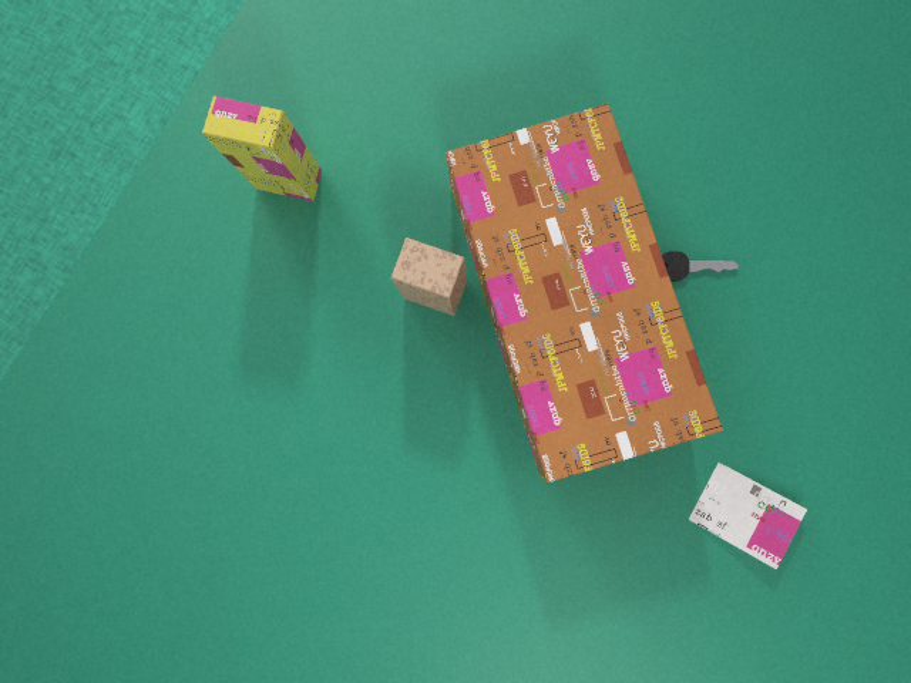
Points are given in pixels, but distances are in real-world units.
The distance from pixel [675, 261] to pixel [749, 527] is 7.4 inches.
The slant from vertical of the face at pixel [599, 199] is 90 degrees.
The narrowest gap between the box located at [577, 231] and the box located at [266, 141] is 3.8 inches.
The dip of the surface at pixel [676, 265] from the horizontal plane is 0 degrees.
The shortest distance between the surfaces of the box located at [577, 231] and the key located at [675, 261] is 0.6 inches.
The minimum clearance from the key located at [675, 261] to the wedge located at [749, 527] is 5.1 inches.
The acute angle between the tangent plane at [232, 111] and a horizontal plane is 0 degrees.
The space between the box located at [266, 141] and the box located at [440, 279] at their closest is 3.6 inches.
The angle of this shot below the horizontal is 82 degrees.
